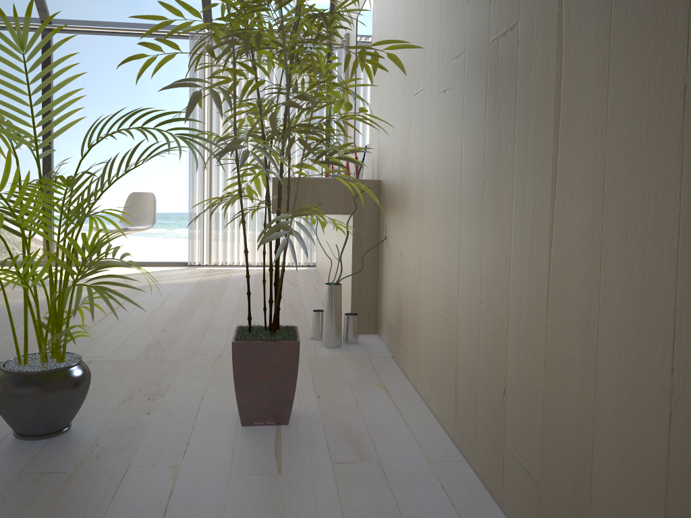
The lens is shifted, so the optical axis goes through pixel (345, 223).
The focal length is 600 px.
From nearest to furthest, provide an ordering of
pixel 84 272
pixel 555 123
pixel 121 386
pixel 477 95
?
pixel 555 123, pixel 477 95, pixel 84 272, pixel 121 386

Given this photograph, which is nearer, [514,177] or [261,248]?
[514,177]

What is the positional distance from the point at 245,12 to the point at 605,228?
49.7 inches

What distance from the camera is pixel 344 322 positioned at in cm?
281

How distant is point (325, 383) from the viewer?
222 cm

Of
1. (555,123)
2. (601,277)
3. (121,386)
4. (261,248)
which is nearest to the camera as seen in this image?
(601,277)

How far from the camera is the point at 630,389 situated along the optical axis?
0.89 m

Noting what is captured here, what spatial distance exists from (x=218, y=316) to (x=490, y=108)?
2301 millimetres

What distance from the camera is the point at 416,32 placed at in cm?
224

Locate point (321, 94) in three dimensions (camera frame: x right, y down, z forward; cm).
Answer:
(-8, -41, 191)

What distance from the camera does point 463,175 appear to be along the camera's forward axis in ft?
5.47

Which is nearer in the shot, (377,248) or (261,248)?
(377,248)

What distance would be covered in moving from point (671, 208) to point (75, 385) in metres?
1.56

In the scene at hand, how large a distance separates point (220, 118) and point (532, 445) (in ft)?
14.8

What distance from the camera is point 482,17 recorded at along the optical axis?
1539mm

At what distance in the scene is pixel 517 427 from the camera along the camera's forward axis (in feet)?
4.23

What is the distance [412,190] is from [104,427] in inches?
51.8

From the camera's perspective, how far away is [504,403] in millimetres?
1360

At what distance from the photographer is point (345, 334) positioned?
2.80 metres

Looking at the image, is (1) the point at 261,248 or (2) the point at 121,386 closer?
(2) the point at 121,386

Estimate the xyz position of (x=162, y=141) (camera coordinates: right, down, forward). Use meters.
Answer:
(-4.64, -2.08, 15.19)

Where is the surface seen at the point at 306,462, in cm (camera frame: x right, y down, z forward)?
(-10, 63, 157)

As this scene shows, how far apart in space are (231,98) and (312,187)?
3.18 ft
